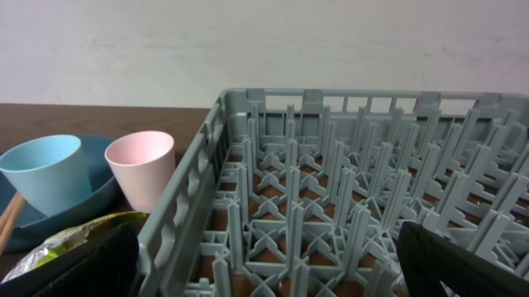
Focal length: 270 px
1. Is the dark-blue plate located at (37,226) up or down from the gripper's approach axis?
down
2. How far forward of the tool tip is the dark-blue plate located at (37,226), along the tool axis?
130 millimetres
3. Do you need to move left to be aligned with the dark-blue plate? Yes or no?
yes
